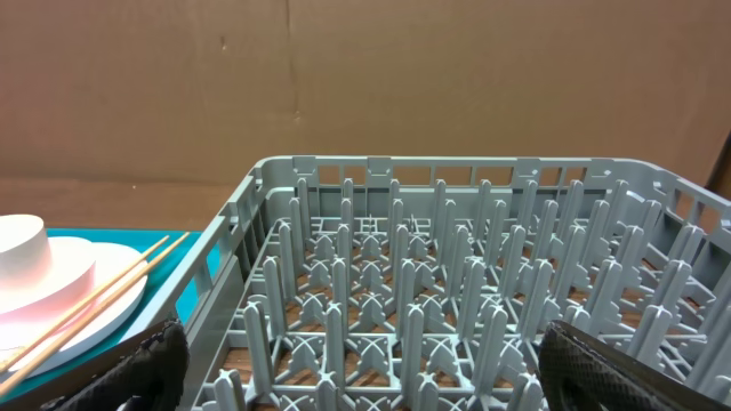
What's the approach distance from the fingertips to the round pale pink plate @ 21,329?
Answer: Around 14.7 cm.
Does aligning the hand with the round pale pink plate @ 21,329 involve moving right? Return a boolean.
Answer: False
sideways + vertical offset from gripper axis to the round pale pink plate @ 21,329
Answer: Left: 26.8 cm, then down: 13.8 cm.
